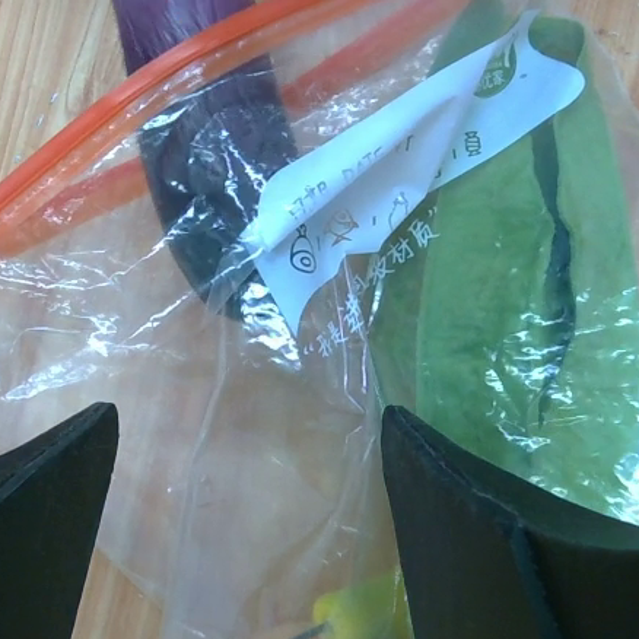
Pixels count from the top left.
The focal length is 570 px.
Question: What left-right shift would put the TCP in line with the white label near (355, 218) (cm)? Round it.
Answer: 3 centimeters right.

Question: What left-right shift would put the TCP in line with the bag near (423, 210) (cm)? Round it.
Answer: 5 centimeters right.

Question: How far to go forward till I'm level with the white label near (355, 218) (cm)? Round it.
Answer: 5 centimeters.

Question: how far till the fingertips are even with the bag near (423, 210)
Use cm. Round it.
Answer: 6 centimeters.

